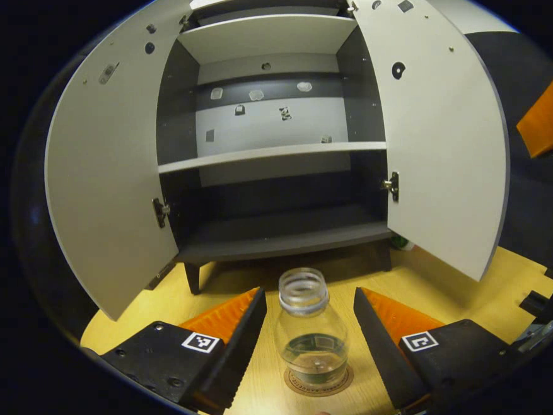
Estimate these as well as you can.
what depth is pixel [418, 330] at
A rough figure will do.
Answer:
66 millimeters.
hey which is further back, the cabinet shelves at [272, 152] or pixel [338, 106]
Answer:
Pixel [338, 106].
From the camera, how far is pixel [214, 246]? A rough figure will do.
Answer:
393 millimeters.
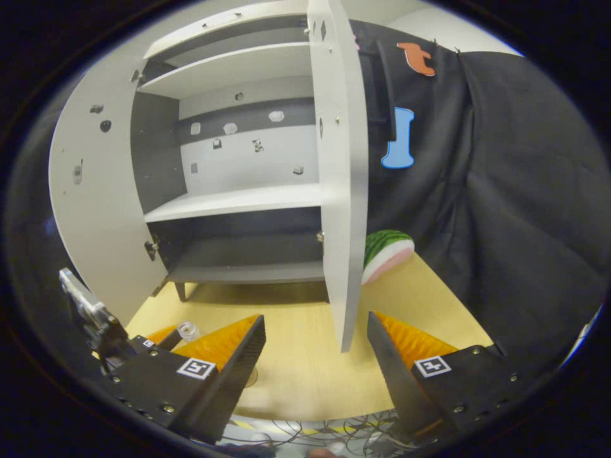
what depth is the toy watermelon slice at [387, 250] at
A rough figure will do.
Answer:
541 millimeters.
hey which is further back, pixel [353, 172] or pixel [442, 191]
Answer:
Pixel [442, 191].
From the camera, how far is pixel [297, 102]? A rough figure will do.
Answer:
533 millimeters.
